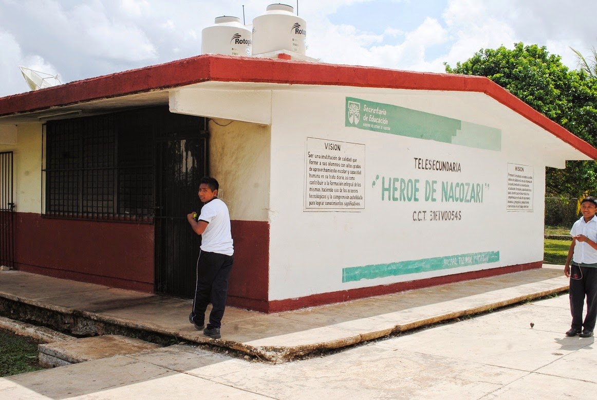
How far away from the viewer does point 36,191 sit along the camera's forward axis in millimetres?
10461

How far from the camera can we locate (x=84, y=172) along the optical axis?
9.42 metres

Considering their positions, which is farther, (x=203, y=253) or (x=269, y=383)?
(x=203, y=253)

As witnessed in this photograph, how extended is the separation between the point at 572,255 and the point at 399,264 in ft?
8.66

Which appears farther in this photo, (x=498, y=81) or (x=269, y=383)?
(x=498, y=81)

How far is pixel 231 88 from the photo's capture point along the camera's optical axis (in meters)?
6.43

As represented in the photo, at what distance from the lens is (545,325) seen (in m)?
7.17

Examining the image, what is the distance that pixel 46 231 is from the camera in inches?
400

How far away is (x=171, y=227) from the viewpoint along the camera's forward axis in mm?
8031

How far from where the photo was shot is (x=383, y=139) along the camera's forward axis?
8531 millimetres

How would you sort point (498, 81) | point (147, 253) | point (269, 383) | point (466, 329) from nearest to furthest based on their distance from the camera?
point (269, 383)
point (466, 329)
point (147, 253)
point (498, 81)

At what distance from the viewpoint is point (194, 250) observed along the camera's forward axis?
302 inches

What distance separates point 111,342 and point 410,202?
200 inches

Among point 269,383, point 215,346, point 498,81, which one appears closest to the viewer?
point 269,383

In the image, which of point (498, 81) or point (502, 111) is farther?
point (498, 81)

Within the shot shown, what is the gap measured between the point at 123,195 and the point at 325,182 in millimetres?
3283

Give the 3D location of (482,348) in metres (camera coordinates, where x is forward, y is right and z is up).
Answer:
(5.92, 1.90, -1.54)

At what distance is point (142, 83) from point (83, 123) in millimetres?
3784

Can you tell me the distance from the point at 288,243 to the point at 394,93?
116 inches

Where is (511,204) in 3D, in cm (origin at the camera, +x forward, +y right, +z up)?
(1187, 442, -10)

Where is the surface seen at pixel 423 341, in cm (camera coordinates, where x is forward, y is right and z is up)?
(621, 135, -153)

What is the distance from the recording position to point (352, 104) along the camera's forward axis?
7945 millimetres

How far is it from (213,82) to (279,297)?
2729 millimetres
